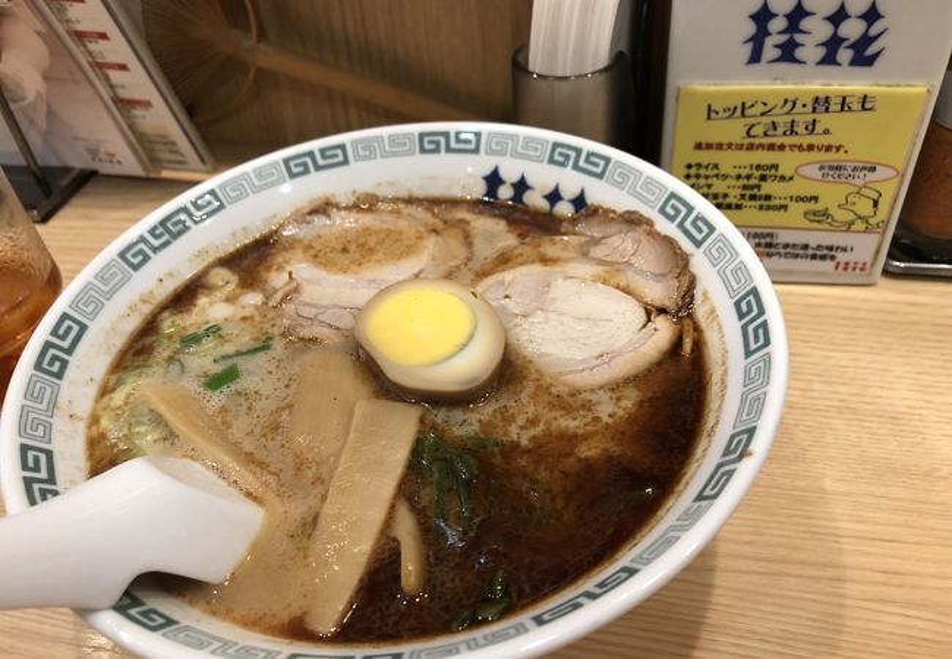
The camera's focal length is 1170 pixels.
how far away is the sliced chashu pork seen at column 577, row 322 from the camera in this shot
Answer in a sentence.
From where the picture was taken, the sliced chashu pork seen at column 577, row 322 is about 373 mm away.
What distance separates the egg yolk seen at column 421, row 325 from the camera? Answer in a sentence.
The distance between the lens and the egg yolk seen at column 421, row 325 is 360 mm.
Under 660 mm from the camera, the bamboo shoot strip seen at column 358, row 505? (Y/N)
Y
